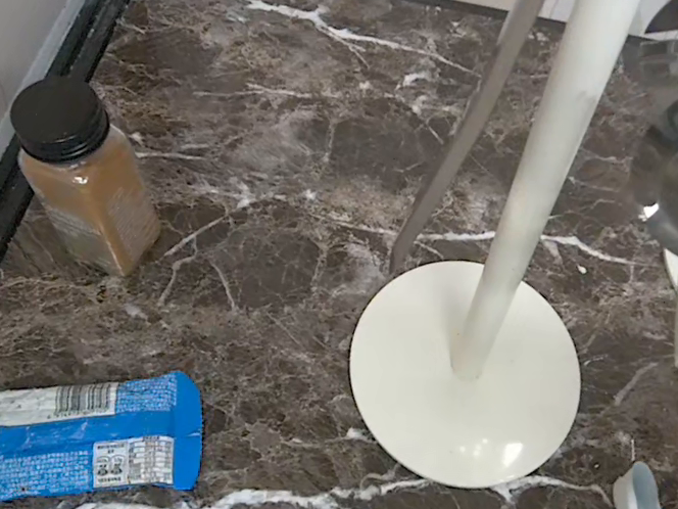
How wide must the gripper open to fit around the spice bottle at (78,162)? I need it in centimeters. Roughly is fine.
5
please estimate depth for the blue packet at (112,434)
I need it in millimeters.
359
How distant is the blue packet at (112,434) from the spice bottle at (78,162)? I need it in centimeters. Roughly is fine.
13
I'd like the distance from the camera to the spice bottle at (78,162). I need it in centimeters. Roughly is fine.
34
